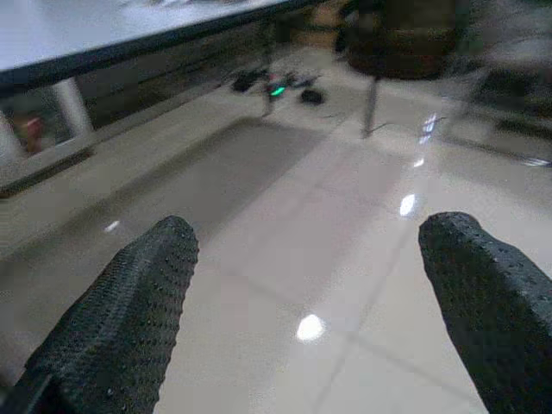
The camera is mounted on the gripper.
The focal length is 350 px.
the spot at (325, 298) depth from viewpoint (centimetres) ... 94.5
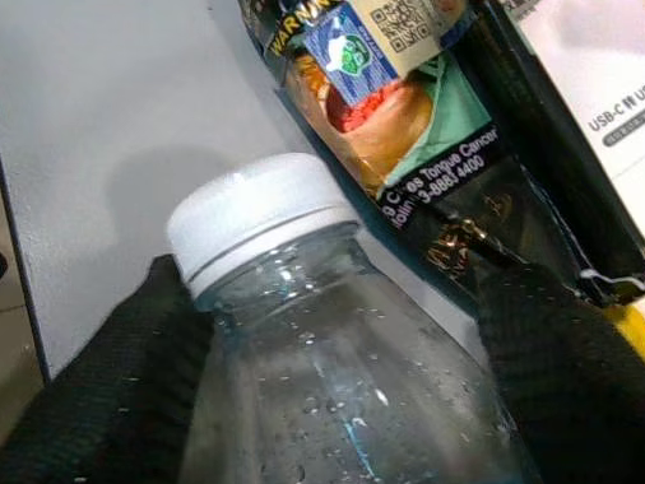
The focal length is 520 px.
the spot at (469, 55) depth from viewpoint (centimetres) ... 10.9
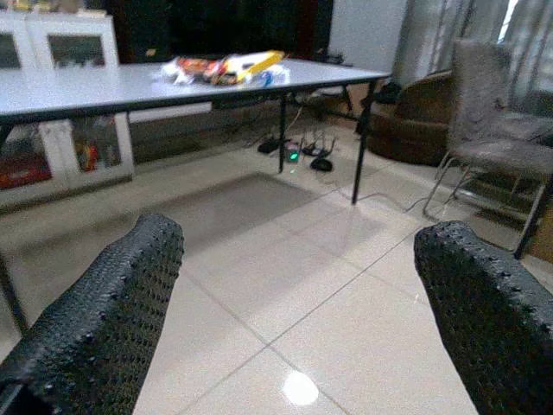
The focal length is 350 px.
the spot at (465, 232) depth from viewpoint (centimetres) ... 8.5
